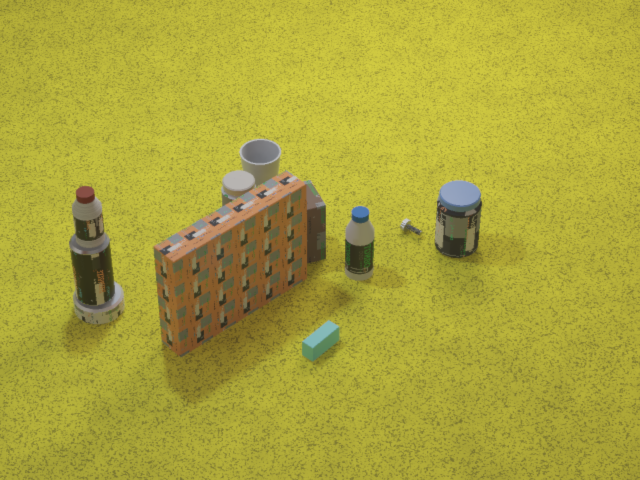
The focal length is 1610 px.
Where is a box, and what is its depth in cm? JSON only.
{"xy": [231, 262], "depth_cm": 261.6}
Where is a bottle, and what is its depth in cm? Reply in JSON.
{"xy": [359, 245], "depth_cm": 273.7}
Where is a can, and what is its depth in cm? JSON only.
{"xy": [92, 272], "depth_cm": 263.7}
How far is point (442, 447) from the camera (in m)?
2.503
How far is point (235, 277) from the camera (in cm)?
264.4
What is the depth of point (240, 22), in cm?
339.5
